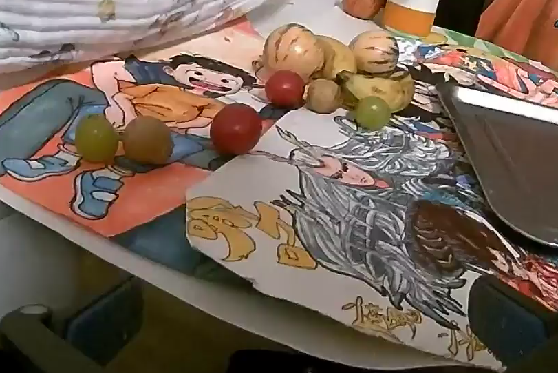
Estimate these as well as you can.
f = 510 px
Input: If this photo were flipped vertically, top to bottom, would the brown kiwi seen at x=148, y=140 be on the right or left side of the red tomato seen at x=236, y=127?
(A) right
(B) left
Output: B
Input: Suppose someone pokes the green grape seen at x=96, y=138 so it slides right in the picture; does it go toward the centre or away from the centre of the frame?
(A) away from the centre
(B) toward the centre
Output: B
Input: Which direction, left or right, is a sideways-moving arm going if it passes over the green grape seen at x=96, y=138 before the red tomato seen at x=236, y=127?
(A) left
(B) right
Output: B
